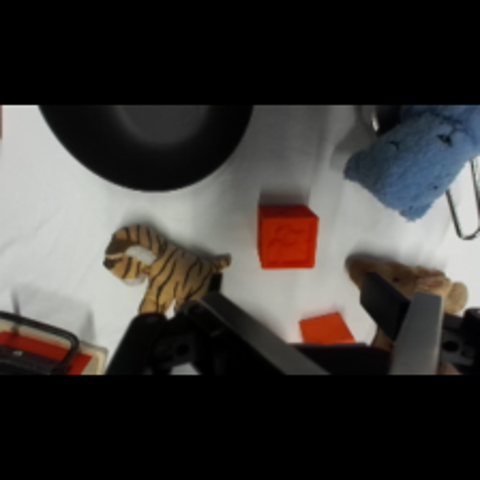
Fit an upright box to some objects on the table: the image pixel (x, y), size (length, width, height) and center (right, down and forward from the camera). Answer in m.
striped tiger toy: [133, 256]; [0.122, 0.070, 0.065]; [-0.083, 0.034, 0.292] m
orange square block: [288, 236]; [0.061, 0.061, 0.049]; [0.048, -0.006, 0.289] m

